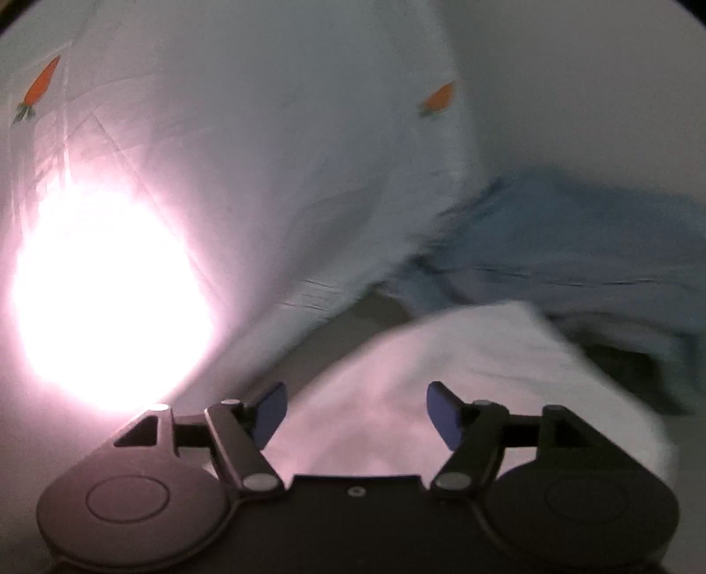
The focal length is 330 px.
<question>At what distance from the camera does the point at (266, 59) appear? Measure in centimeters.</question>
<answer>26.3</answer>
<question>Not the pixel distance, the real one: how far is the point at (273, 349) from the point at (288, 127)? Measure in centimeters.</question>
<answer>26.0</answer>
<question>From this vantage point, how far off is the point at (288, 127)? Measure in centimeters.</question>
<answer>30.6</answer>
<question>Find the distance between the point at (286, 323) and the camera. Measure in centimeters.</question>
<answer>39.3</answer>
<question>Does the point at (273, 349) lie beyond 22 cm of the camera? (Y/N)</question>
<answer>Y.</answer>
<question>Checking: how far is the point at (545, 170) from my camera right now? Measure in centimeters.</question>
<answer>42.0</answer>
